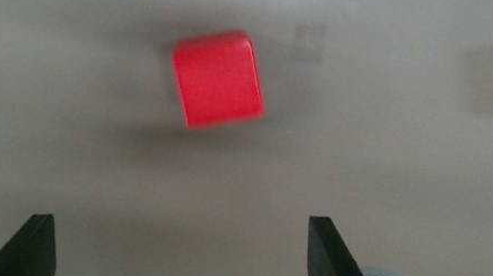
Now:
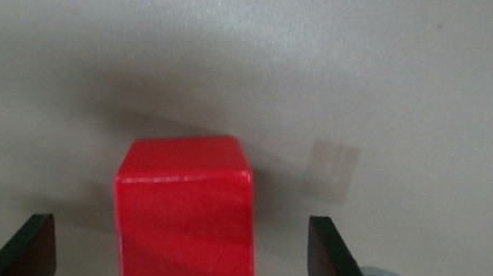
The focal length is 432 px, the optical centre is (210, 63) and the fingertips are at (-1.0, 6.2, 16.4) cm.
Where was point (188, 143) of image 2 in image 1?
[212, 37]
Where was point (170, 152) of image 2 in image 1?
[201, 40]
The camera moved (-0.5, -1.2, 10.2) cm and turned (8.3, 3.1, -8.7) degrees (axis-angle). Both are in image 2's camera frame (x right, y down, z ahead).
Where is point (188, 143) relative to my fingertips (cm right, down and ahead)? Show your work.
In image 1: (212, 37)
Lens distortion: small
Corrected for the turn = (212, 37) rotated by (-8.3, -3.1, 8.7) degrees = (188, 98)
Parallax in y = 98 - 143 = -45 px
Pixels from centre = 98 - 63 = 35 px
Depth = (focal length * move down - pixels from centre * move ahead) / parallax = (432 * (-1.2) - 35 * 10.2) / (-45) = (-518.4 - 357) / (-45) = -875.4 / (-45) = 19.5 cm
Right of the camera = (x - centre x) * depth / focal length = (188 - 210) * 19.5 / 432 = -1.0 cm
Down from the camera = (y - centre y) * depth / focal length = (143 - 63) * 19.5 / 432 = 3.6 cm
Offset = (right, down, depth) - fingertips = (-1.0, 3.6, 19.5) - (-1.0, 6.2, 16.4) = (0.0, -2.6, 3.1) cm
Between the fingers? no
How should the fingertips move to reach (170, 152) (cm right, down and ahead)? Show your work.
In image 1: (201, 40)
Lens distortion: small
Corrected for the turn = (201, 40) rotated by (-8.3, -3.1, 8.7) degrees = (176, 100)
Parallax in y = 100 - 152 = -52 px
Pixels from centre = 100 - 63 = 37 px
Depth = (focal length * move down - pixels from centre * move ahead) / parallax = (432 * (-1.2) - 37 * 10.2) / (-52) = (-518.4 - 377.4) / (-52) = -895.8 / (-52) = 17.2 cm
Right of the camera = (x - centre x) * depth / focal length = (170 - 210) * 17.2 / 432 = -1.6 cm
Down from the camera = (y - centre y) * depth / focal length = (152 - 63) * 17.2 / 432 = 3.5 cm
Offset = (right, down, depth) - fingertips = (-1.6, 3.5, 17.2) - (-1.0, 6.2, 16.4) = (-0.6, -2.7, 0.8) cm
Between the fingers? no
